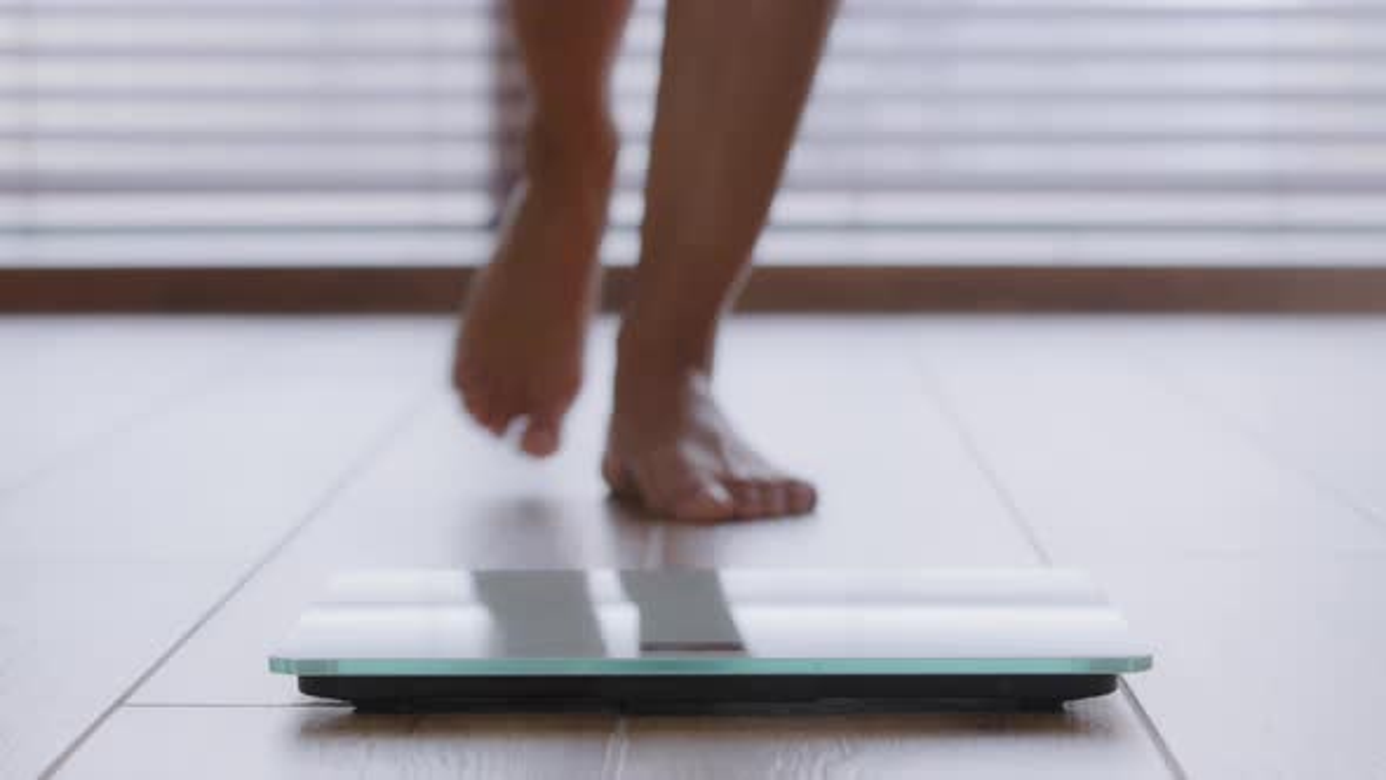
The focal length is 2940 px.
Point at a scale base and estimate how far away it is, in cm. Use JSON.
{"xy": [722, 696], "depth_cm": 99.9}
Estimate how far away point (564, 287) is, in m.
1.45
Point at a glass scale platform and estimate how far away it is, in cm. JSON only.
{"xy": [708, 640], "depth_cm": 101.5}
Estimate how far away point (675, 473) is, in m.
1.28
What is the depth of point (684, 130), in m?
1.26
